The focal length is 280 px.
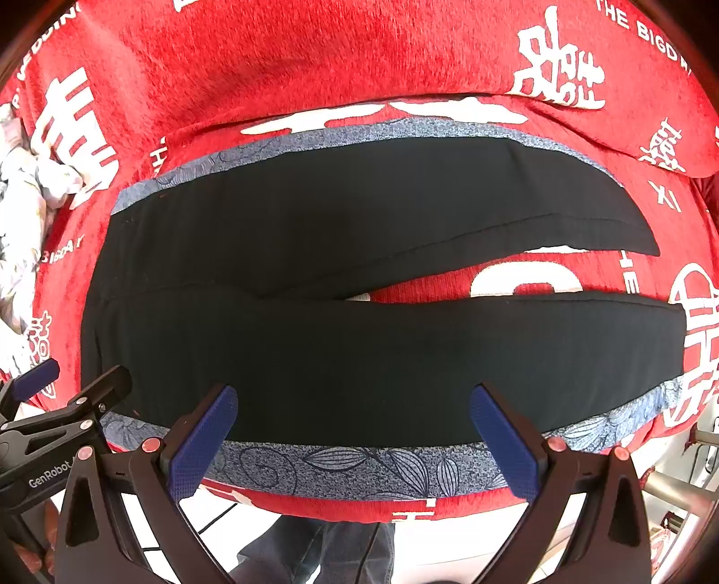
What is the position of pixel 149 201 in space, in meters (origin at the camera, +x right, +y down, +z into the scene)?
(-0.247, -0.126, 0.244)

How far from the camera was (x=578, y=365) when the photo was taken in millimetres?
162

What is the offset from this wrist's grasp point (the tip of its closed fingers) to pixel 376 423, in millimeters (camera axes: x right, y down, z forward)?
(14, 43, 45)

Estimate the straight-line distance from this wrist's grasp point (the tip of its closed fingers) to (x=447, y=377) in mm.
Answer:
77

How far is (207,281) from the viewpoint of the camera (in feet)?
0.67

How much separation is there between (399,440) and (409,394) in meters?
0.03

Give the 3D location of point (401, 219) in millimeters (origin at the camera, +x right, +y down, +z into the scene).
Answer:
(36, -66, 200)

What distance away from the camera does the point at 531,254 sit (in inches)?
7.44

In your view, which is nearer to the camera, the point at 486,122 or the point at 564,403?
the point at 564,403

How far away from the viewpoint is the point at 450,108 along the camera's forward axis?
24.0 cm

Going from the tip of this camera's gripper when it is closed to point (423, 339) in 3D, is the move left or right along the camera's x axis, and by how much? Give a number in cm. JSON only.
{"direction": "right", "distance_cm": 4.5}

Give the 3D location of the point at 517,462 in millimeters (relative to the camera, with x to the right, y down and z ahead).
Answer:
(51, 49, 65)

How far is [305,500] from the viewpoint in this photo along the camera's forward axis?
0.594 ft

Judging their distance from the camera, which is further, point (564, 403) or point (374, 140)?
point (374, 140)

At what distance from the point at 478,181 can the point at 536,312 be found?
4.78 inches

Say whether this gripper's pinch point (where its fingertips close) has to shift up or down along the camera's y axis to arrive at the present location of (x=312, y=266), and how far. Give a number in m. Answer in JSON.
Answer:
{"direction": "up", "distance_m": 0.065}

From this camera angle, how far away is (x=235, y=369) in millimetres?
188

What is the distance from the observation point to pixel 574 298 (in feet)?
0.56

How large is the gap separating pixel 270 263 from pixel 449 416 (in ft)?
0.56

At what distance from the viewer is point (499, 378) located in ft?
0.56

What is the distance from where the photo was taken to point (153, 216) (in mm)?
232

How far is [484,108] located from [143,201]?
1.407 feet

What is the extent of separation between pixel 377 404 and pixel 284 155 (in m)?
0.24

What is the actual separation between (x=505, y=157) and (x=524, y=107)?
139mm
